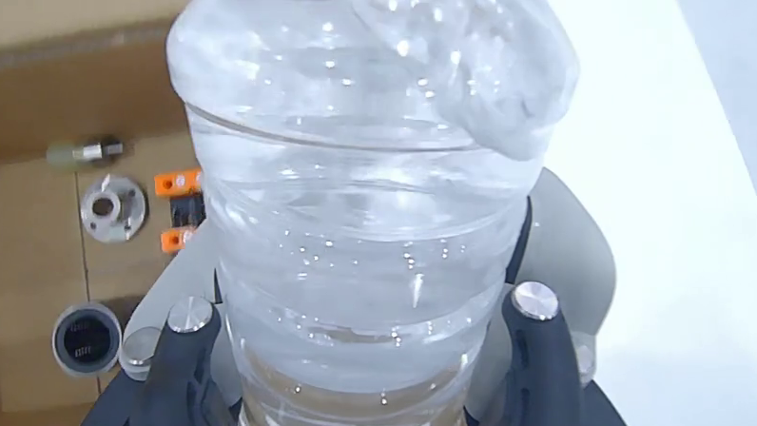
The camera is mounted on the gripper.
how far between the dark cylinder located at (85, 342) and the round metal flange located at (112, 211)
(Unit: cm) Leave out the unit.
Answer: 10.4
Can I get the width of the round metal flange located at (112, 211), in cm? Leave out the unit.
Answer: 5.5
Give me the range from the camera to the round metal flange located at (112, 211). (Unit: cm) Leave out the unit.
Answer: 39.6
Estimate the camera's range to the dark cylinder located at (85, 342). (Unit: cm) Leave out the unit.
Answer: 35.3
